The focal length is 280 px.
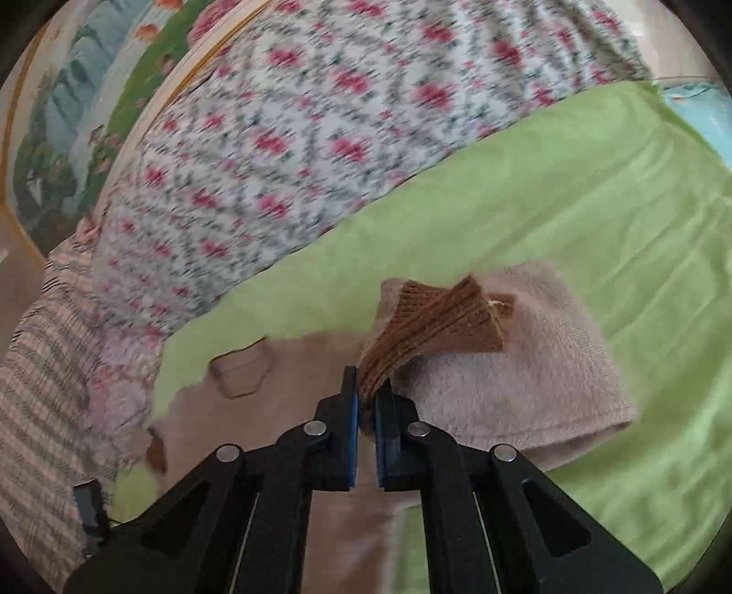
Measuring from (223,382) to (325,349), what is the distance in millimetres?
217

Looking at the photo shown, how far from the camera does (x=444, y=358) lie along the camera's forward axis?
0.135m

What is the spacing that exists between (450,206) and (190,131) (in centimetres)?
48.0

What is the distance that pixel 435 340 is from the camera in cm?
8.7

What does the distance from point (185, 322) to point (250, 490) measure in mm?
675

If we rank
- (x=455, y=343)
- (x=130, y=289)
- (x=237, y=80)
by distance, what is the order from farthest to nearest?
(x=130, y=289), (x=237, y=80), (x=455, y=343)

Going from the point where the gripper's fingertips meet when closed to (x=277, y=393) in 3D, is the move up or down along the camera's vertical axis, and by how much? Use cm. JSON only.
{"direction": "down", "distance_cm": 8.4}

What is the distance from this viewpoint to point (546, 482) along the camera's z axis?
5.1 centimetres

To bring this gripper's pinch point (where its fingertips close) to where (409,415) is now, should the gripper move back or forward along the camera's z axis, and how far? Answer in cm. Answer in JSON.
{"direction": "back", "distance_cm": 4.1}

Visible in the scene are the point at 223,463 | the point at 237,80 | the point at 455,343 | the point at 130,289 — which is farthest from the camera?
the point at 130,289

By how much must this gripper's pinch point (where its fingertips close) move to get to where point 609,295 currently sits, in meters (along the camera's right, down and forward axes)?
(0.241, -0.045, 0.075)

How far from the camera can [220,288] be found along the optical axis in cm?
52.5

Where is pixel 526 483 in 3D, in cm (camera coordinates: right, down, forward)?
(4.2, 4.6, 5.4)

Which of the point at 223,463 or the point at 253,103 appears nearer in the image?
the point at 223,463

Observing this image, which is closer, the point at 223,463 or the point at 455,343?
the point at 223,463

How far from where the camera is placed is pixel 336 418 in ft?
0.279

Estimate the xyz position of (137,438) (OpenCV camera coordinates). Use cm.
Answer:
(-60.1, 35.5, 50.8)

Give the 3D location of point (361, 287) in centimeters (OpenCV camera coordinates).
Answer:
(-0.4, -2.3, 37.9)

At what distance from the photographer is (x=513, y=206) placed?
0.350 metres

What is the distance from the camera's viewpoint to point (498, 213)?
0.357 metres

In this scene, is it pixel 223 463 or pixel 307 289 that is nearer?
pixel 223 463

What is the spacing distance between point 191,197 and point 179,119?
0.164 m

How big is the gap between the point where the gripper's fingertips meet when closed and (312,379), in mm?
231

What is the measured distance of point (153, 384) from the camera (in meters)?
0.596

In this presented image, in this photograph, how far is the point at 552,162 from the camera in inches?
13.94

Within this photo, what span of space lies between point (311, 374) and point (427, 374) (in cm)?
23.9

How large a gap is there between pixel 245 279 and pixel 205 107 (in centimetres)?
35.7
